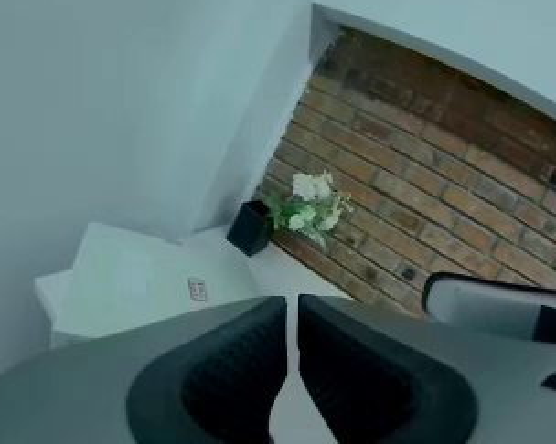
Q: From where the camera sits, does the surface at (163, 86) lie nearer than the surface at (423, 327)?
A: no
Q: Relative to the camera, is the surface at (96, 253) farther off than the surface at (364, 170)?
A: no
Q: Distance of the surface at (425, 105) from camera < 10 inches?
A: no
Q: Give the depth of the surface at (478, 249) relative to the camera. [inches] Use a full sentence.
A: The camera's distance to the surface at (478, 249) comes out to 25.5 inches.
Q: Tell me the distance from the viewpoint to the surface at (529, 326). [inches] Use a full sentence.
A: Along the camera's viewing axis, the surface at (529, 326) is 3.8 inches out.
Q: How far off is the surface at (96, 253) from the surface at (425, 105), in inches? Use a full sentence.
A: In the real scene, the surface at (425, 105) and the surface at (96, 253) are separated by 32.4 inches, point to point.
